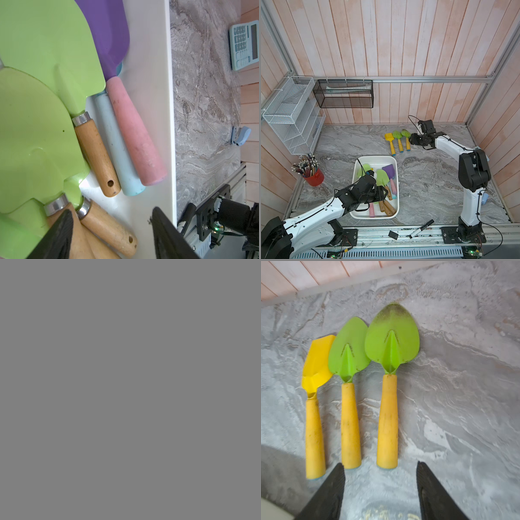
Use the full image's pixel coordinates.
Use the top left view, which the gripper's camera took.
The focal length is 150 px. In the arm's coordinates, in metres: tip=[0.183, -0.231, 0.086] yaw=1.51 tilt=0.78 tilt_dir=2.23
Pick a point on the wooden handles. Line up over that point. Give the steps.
Wooden handles: at (106, 224)
Where the gripper would land: (76, 188)
Gap right in the picture ≈ 0.028 m
Gap up in the picture ≈ -0.037 m
Picture right, in the arm's axes = (cos(yaw), sin(yaw)) = (cos(1.51), sin(1.51)) = (0.061, 0.998)
Picture up, in the arm's axes = (-sin(yaw), cos(yaw)) = (-0.998, 0.061)
Move = gap right × picture right + gap up × picture up = 0.028 × (0.061, 0.998) + (-0.037) × (-0.998, 0.061) = (0.039, 0.026) m
Goal = tip + move = (0.183, -0.231) + (0.039, 0.026) = (0.222, -0.205) m
Distance to move = √(0.039² + 0.026²) = 0.047 m
Lined up already (within 0.02 m)? 0.047 ≥ 0.02, so no
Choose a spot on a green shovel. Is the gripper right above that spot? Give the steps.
Green shovel: at (20, 139)
Where the gripper would land: (76, 188)
Gap right in the picture ≈ -0.047 m
Gap up in the picture ≈ 0.046 m
Picture right, in the arm's axes = (cos(yaw), sin(yaw)) = (cos(1.51), sin(1.51)) = (0.061, 0.998)
Picture up, in the arm's axes = (-sin(yaw), cos(yaw)) = (-0.998, 0.061)
Move = gap right × picture right + gap up × picture up = -0.047 × (0.061, 0.998) + 0.046 × (-0.998, 0.061) = (-0.049, -0.044) m
Goal = tip + move = (0.183, -0.231) + (-0.049, -0.044) = (0.134, -0.275) m
Distance to move = √((-0.049)² + (-0.044)²) = 0.066 m
Lined up (within 0.02 m)? 0.066 ≥ 0.02, so no
